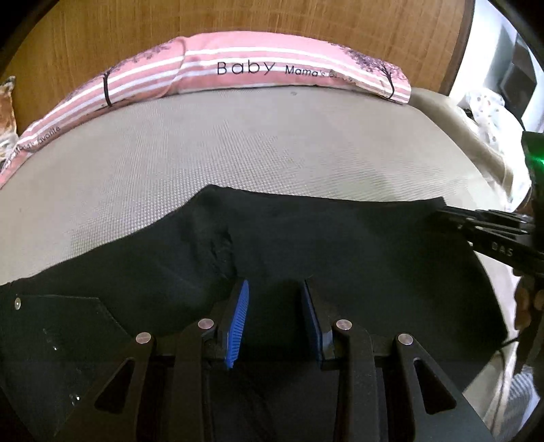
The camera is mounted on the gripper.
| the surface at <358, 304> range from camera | 12 centimeters |
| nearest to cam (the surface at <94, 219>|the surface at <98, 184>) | The surface at <94, 219> |
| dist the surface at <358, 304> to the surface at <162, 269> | 13 centimeters |
